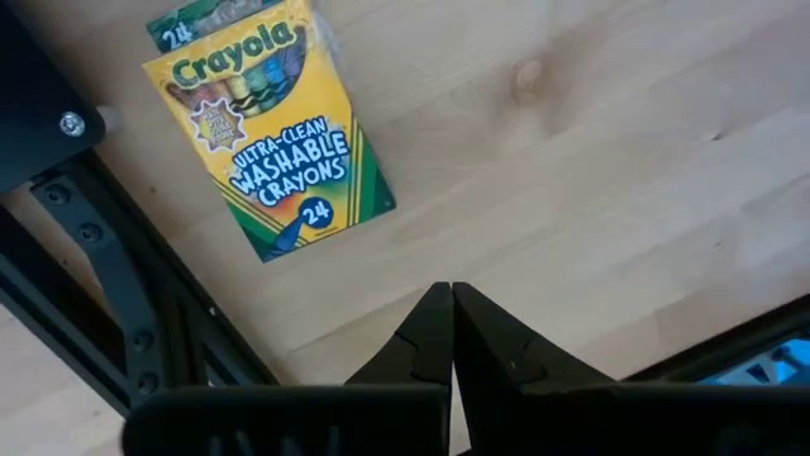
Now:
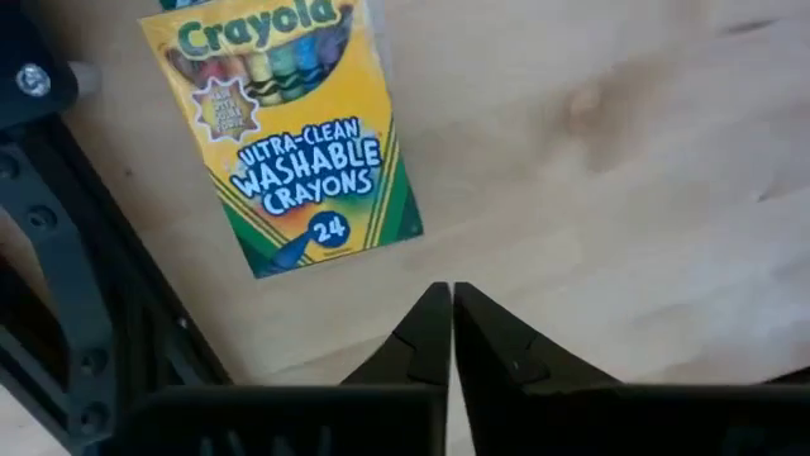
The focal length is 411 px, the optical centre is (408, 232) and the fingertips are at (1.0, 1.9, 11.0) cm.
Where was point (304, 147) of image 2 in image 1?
[284, 146]
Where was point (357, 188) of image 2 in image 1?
[333, 174]
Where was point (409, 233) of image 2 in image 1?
[384, 208]
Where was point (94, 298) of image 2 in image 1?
[140, 296]
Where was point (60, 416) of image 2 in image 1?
[125, 399]
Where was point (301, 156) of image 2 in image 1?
[283, 154]
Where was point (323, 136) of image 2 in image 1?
[298, 135]
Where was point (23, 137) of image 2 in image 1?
[69, 169]
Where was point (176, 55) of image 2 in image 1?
[174, 87]
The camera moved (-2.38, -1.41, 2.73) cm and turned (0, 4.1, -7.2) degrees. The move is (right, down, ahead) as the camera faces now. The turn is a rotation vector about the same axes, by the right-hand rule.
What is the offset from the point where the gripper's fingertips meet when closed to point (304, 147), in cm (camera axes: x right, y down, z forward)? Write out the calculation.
Same point in image 1: (284, 146)
Lens distortion: small
Corrected for the turn = (284, 146) rotated by (0, -4.1, 7.2) degrees = (263, 127)
Shift in x = 263 - 304 = -41 px
Pixels from centre = 263 - 408 = -145 px
Depth = (focal length × move right - pixels from centre × move ahead) / shift = (411 × (-2.38) - (-145) × 2.73) / (-41) = (-978.18 - (-395.85)) / (-41) = -582.33 / (-41) = 14.2 cm
Right of the camera = (x - centre x) × depth / focal length = (304 - 408) × 14.2 / 411 = -3.6 cm
Down from the camera = (y - centre y) × depth / focal length = (147 - 232) × 14.2 / 411 = -2.9 cm
Offset = (right, down, depth) - fingertips = (-3.6, -2.9, 14.2) - (1.0, 1.9, 11.0) = (-4.6, -4.8, 3.2) cm
Between the fingers? no
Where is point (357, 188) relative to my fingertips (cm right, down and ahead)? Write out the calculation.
Same point in image 1: (333, 174)
Lens distortion: small
Corrected for the turn = (333, 174) rotated by (0, -4.1, 7.2) degrees = (310, 162)
Shift in x = 310 - 357 = -47 px
Pixels from centre = 310 - 408 = -98 px
Depth = (focal length × move right - pixels from centre × move ahead) / shift = (411 × (-2.38) - (-98) × 2.73) / (-47) = (-978.18 - (-267.54)) / (-47) = -710.64 / (-47) = 15.1 cm
Right of the camera = (x - centre x) × depth / focal length = (357 - 408) × 15.1 / 411 = -1.9 cm
Down from the camera = (y - centre y) × depth / focal length = (188 - 232) × 15.1 / 411 = -1.6 cm
Offset = (right, down, depth) - fingertips = (-1.9, -1.6, 15.1) - (1.0, 1.9, 11.0) = (-2.9, -3.5, 4.1) cm
Between the fingers? no
